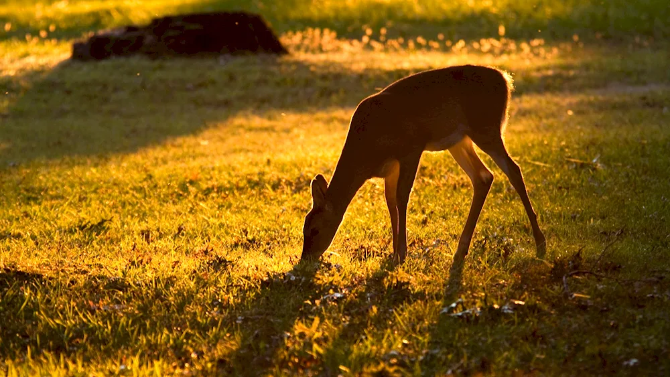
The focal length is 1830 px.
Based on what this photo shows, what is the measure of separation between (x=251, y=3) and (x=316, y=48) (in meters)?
18.8

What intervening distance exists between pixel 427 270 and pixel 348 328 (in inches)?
103

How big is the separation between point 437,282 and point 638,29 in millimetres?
48423

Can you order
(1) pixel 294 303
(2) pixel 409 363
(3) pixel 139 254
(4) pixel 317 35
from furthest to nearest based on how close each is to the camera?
(4) pixel 317 35, (3) pixel 139 254, (1) pixel 294 303, (2) pixel 409 363

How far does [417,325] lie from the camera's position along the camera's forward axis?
536 inches

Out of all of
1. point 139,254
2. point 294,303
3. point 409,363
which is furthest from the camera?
point 139,254

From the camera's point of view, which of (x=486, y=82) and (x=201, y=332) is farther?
(x=486, y=82)

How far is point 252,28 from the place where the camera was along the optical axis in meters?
52.3

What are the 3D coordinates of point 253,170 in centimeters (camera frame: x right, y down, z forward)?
(-123, -27, 2755)

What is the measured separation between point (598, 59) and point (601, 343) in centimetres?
3998

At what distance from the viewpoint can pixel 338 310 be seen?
14.4 meters

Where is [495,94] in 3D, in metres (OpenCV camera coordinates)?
(1.48, -0.87, 16.91)

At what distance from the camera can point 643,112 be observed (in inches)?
1441

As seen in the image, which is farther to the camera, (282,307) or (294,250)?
(294,250)

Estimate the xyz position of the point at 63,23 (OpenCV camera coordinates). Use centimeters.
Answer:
(-995, -606, 6694)

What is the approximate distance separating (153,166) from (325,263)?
13754mm

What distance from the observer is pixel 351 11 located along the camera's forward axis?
6719 cm

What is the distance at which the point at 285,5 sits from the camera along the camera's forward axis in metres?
71.2

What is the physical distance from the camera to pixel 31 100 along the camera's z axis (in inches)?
1703

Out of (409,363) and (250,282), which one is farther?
(250,282)

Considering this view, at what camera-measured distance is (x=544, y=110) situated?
39281 millimetres

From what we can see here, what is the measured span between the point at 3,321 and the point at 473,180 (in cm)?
507

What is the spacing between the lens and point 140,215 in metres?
23.0
